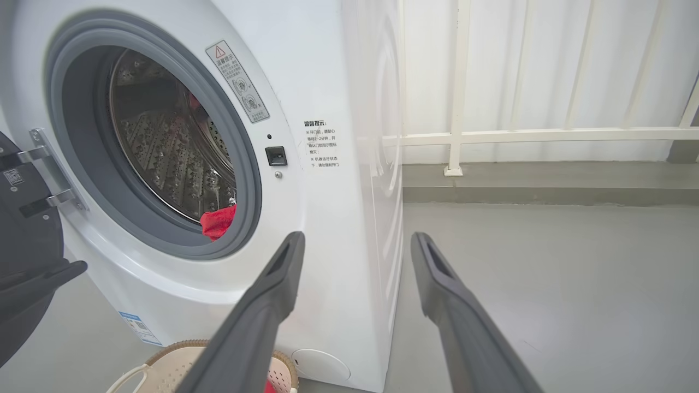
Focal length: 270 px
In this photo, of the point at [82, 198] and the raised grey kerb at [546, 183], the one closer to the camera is the point at [82, 198].
